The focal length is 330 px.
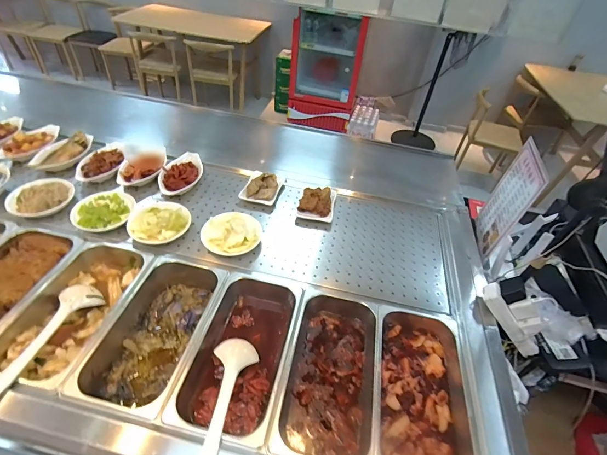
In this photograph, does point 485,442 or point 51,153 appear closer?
point 485,442

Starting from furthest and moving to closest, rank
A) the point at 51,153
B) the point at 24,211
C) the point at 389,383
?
the point at 51,153
the point at 24,211
the point at 389,383

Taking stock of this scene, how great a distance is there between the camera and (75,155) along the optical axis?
0.970 m

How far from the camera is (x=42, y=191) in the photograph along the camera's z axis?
816 mm

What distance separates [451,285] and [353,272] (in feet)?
0.765

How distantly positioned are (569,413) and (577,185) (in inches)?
34.93

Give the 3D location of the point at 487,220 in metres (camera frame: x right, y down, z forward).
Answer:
(0.537, -0.022, 0.970)

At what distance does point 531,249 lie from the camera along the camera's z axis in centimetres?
93.1

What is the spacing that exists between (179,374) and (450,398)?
0.506 metres

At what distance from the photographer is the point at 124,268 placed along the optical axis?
78.5 centimetres

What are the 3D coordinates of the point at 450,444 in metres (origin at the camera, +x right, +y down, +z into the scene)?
(0.254, 0.376, 0.574)

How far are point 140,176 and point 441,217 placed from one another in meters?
0.883

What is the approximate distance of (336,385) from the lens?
64.1 centimetres

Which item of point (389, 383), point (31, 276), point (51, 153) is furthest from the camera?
point (51, 153)

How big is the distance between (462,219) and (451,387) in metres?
0.497

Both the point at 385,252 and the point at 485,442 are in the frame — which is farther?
the point at 385,252

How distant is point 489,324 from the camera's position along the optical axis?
2.410ft

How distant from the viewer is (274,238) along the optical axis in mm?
854

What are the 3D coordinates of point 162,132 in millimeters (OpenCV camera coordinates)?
(-1122, -756, 2641)

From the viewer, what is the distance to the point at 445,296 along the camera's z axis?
76.8 centimetres

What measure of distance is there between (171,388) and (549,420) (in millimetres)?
1202

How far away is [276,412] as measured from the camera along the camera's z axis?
55.9cm

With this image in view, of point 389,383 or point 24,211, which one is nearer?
point 389,383
